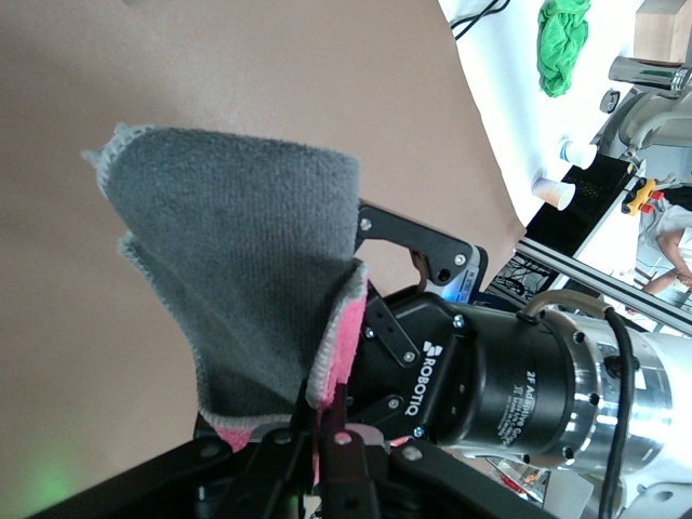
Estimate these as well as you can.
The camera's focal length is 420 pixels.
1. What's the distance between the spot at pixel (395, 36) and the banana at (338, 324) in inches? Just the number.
Banana not found
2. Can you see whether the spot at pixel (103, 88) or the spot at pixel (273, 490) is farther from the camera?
spot at pixel (103, 88)
